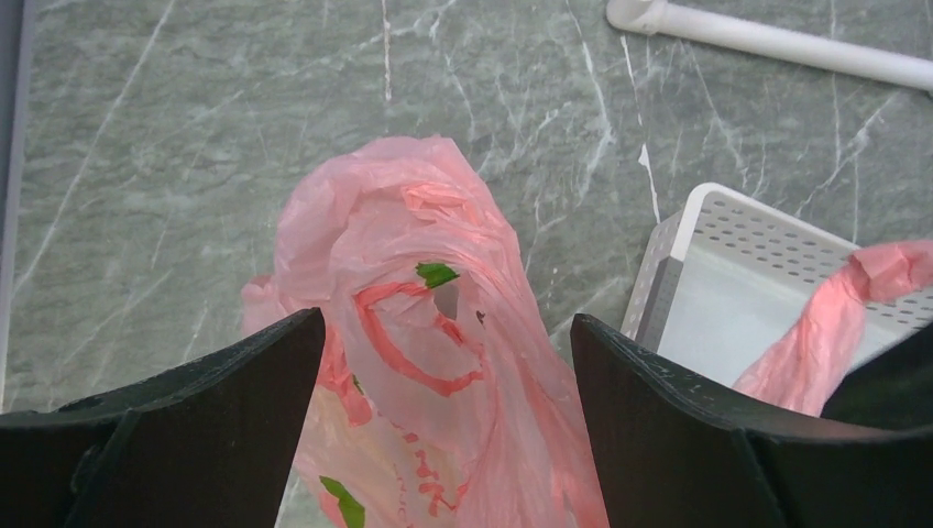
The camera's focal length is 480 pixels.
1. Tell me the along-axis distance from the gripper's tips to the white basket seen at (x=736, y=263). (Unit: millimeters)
182
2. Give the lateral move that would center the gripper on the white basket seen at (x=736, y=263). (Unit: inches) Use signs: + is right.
+9.4
